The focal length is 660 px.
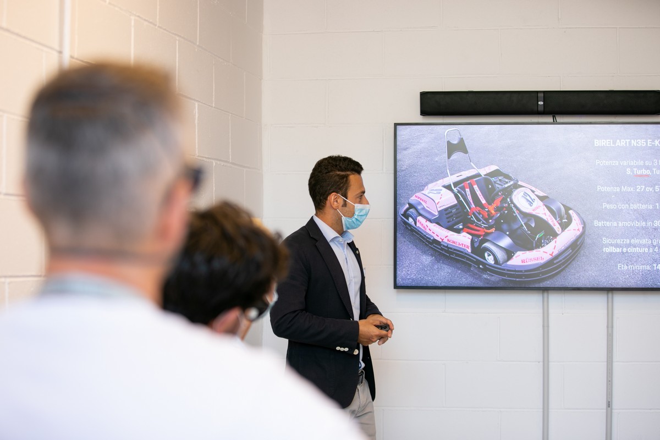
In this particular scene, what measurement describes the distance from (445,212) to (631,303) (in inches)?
40.6

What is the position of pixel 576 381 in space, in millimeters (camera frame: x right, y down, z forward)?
(1217, 799, 3273)

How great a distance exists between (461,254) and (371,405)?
93 centimetres

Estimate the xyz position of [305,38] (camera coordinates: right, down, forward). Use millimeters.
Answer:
(-127, -943, 3439)

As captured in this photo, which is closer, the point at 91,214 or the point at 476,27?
the point at 91,214

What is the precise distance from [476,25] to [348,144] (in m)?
0.89

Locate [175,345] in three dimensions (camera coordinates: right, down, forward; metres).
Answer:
(-0.12, 0.10, 0.51)

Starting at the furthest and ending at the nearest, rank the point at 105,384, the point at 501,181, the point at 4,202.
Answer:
the point at 501,181 > the point at 4,202 > the point at 105,384

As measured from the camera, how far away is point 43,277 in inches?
69.0

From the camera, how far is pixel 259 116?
339cm

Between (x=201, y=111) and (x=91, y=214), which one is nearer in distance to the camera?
(x=91, y=214)

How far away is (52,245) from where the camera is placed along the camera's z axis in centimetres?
53

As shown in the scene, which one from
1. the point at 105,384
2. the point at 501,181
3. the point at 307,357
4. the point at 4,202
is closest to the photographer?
the point at 105,384

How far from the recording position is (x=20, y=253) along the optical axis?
1676 millimetres

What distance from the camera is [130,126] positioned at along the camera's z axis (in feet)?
1.72

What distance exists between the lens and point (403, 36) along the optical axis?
11.1 feet

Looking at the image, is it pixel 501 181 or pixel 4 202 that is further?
pixel 501 181

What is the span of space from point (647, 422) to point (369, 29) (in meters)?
2.40

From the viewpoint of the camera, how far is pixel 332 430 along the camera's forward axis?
1.80ft

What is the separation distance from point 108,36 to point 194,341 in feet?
5.87

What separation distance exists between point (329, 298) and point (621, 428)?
1.77 metres

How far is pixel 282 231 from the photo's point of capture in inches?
135

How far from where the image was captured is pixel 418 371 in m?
3.33
